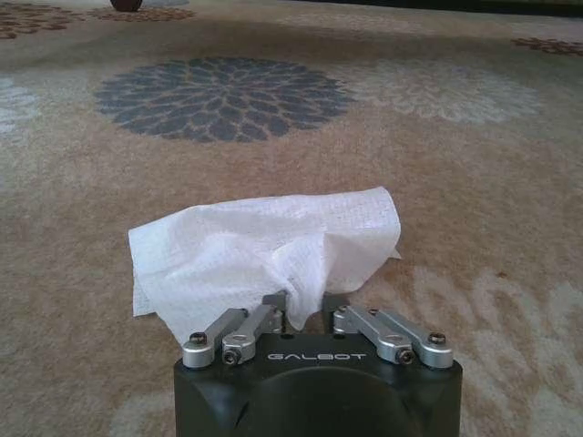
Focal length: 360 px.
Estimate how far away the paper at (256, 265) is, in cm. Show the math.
Physical span ~ 17.0 cm
Endpoints: (134, 280), (394, 249)
Span in the image = sqrt((394 - 134)**2 + (280 - 249)**2) = 262 px
Distance = focal length * physical span / span in the image = 360 * 17.0 / 262 = 23.4 cm
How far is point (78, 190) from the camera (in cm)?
31.3
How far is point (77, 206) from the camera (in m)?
0.29
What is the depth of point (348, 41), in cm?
85.2
